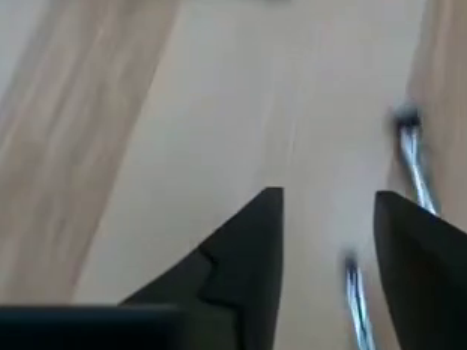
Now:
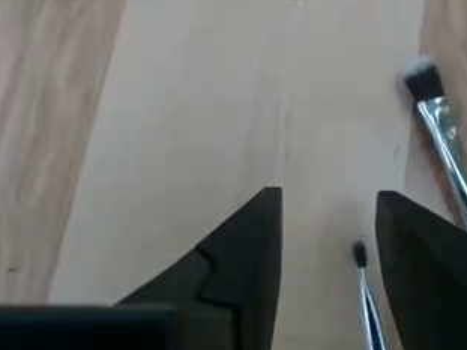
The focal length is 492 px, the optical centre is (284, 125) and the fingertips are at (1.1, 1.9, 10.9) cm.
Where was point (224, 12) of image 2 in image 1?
[253, 45]
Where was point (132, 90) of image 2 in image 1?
[172, 100]
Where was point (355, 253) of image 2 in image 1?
[347, 263]
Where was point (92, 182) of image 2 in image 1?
[129, 178]
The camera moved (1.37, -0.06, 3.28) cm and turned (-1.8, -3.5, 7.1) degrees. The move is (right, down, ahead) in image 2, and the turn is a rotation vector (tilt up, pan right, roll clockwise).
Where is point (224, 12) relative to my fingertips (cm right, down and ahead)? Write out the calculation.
Same point in image 1: (253, 45)
Lens distortion: small
Without the rotation = (253, 45) rotated by (1.8, 3.5, -7.1) degrees = (272, 32)
Parallax in x = 272 - 224 = 48 px
Pixels from centre = 272 - 284 = -12 px
Depth = (focal length × move right - pixels from centre × move ahead) / parallax = (492 × 1.37 - (-12) × 3.28) / 48 = (674.04 - (-39.36)) / 48 = 713.4 / 48 = 14.9 cm
Right of the camera = (x - centre x) × depth / focal length = (224 - 284) × 14.9 / 492 = -1.8 cm
Down from the camera = (y - centre y) × depth / focal length = (12 - 125) × 14.9 / 492 = -3.4 cm
From the fingertips = (right, down, depth) - fingertips = (-1.8, -3.4, 14.9) - (1.1, 1.9, 10.9) = (-2.9, -5.3, 4.0) cm
Between the fingers? no
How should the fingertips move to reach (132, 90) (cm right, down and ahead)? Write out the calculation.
Same point in image 1: (172, 100)
Lens distortion: small
Without the rotation = (172, 100) rotated by (1.8, 3.5, -7.1) degrees = (200, 97)
Parallax in x = 200 - 132 = 68 px
Pixels from centre = 200 - 284 = -84 px
Depth = (focal length × move right - pixels from centre × move ahead) / parallax = (492 × 1.37 - (-84) × 3.28) / 68 = (674.04 - (-275.52)) / 68 = 949.56 / 68 = 14.0 cm
Right of the camera = (x - centre x) × depth / focal length = (132 - 284) × 14.0 / 492 = -4.3 cm
Down from the camera = (y - centre y) × depth / focal length = (90 - 125) × 14.0 / 492 = -1.0 cm
From the fingertips = (right, down, depth) - fingertips = (-4.3, -1.0, 14.0) - (1.1, 1.9, 10.9) = (-5.4, -2.9, 3.1) cm
Between the fingers? no
